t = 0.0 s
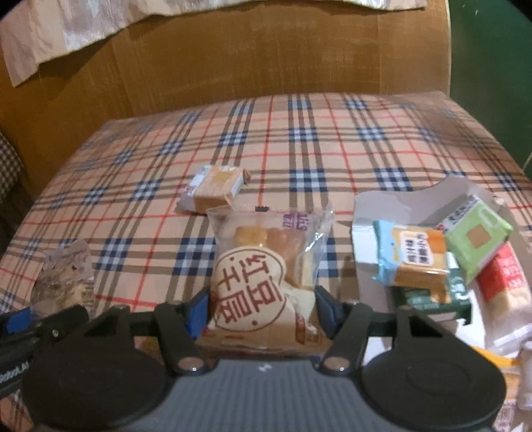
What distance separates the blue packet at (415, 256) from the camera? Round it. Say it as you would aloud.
fourteen centimetres
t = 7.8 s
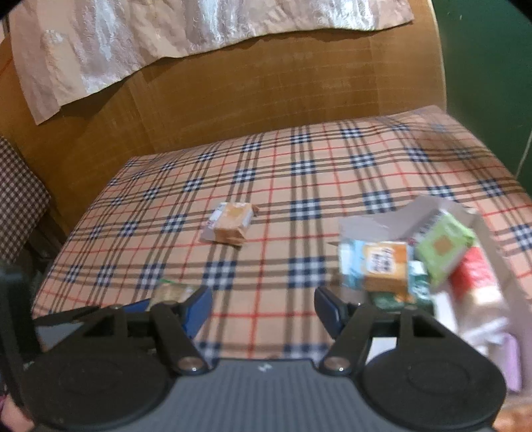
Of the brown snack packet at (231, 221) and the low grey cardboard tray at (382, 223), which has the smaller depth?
the low grey cardboard tray
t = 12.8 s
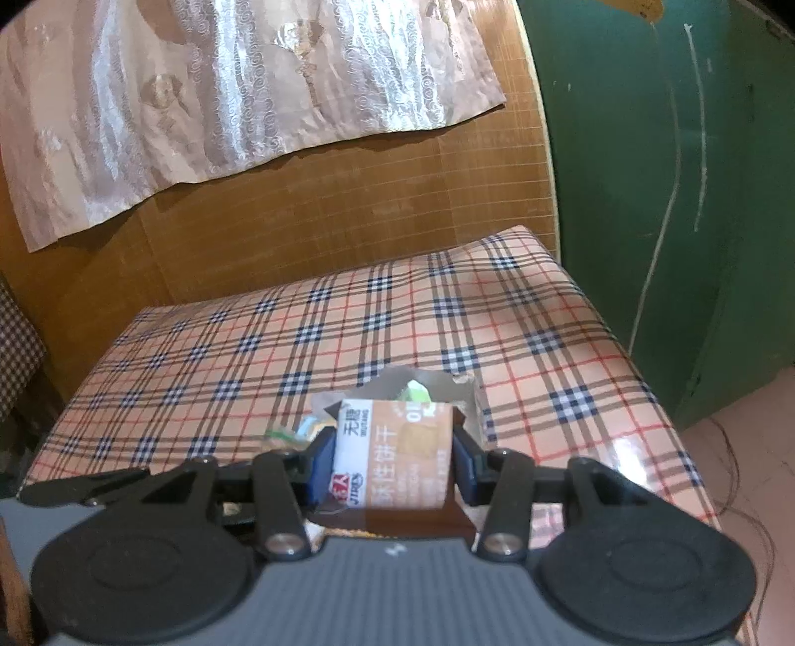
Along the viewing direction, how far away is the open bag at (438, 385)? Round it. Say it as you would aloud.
thirty-four centimetres
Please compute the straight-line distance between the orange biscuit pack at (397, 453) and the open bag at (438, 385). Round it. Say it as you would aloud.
twenty-three centimetres
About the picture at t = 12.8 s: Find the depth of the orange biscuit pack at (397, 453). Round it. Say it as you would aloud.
eleven centimetres
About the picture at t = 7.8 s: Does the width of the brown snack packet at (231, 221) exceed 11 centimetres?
no
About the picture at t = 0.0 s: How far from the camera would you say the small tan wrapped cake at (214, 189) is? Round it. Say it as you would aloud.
twenty-three centimetres
